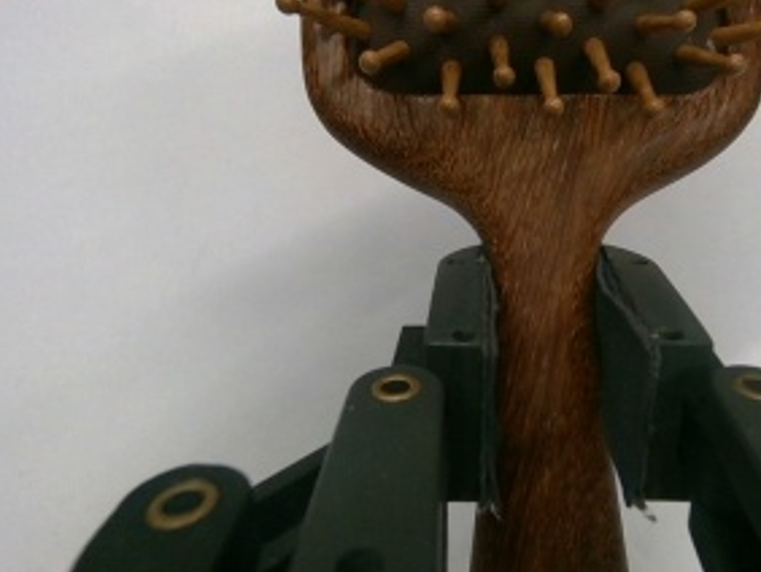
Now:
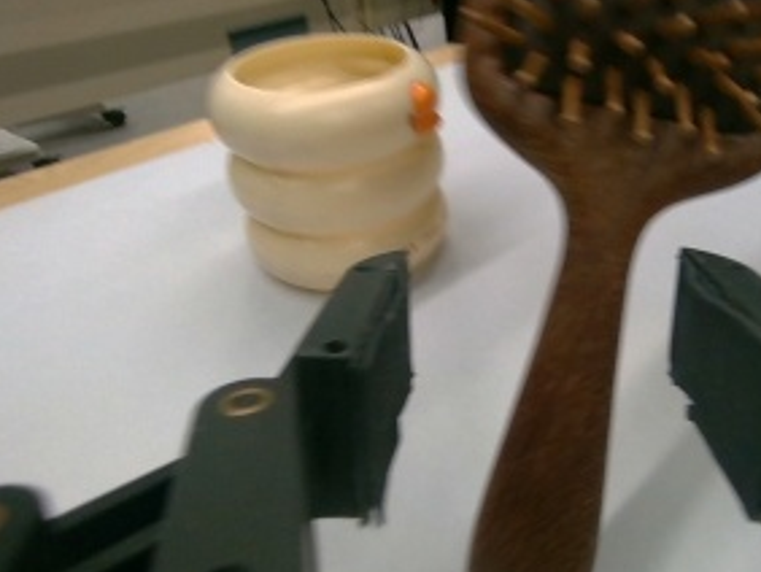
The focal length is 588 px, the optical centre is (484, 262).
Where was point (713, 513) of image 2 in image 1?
out of view
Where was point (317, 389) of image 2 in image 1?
on the gripper
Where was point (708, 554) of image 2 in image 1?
out of view
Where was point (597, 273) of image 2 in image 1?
moved
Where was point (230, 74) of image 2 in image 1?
out of view
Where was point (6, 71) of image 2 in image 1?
out of view
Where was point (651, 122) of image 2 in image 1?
moved
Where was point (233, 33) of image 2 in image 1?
out of view
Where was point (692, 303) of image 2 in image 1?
on the gripper
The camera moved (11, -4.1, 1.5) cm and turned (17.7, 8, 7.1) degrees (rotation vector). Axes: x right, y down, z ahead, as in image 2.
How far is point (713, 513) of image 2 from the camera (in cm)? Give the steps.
Same point in image 1: out of view, so can't triangulate
Depth: about 19.5 cm
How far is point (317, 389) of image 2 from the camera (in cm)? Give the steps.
Same point in image 1: it moves with the camera, so can't triangulate
Depth: about 7.2 cm
